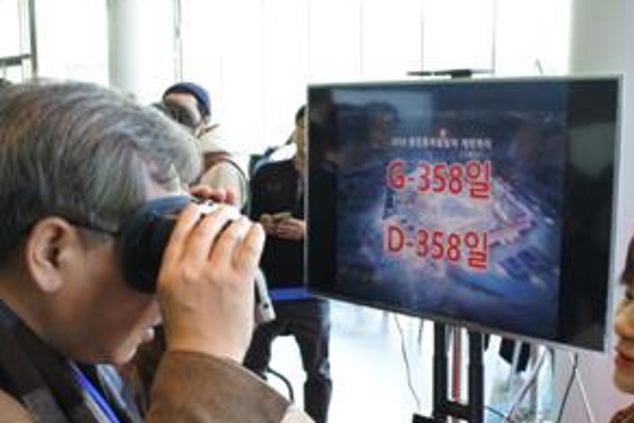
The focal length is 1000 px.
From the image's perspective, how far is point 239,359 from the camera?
81cm

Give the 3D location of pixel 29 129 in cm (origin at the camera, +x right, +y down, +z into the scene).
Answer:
(-25, -7, 86)

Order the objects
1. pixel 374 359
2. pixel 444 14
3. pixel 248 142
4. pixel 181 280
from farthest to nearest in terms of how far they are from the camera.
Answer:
pixel 248 142
pixel 444 14
pixel 374 359
pixel 181 280

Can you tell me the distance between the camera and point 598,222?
199 centimetres

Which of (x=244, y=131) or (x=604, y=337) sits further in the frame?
(x=244, y=131)

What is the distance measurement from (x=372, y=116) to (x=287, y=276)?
1.66m

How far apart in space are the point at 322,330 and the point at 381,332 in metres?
2.46

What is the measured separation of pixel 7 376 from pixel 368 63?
26.4 ft

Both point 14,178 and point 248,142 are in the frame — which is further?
point 248,142

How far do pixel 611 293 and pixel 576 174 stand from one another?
0.81ft

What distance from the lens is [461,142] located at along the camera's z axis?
7.09 ft

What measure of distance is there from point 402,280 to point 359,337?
4027mm

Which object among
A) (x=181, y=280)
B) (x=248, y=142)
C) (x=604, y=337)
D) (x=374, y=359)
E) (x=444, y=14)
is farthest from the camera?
(x=248, y=142)

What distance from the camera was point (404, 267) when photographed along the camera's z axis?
230 centimetres

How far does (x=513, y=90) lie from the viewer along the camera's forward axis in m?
2.08

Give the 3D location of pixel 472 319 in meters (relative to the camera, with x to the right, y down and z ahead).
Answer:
(0.34, 0.24, 2.18)

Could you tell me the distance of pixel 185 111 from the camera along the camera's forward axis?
4038 millimetres

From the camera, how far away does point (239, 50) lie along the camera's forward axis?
34.8 feet

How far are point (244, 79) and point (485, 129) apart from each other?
8638mm

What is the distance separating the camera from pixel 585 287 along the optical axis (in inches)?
79.3

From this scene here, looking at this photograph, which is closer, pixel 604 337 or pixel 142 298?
pixel 142 298

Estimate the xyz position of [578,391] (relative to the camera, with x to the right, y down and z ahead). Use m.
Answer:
(0.99, 0.68, 3.79)

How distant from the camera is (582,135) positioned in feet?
6.55
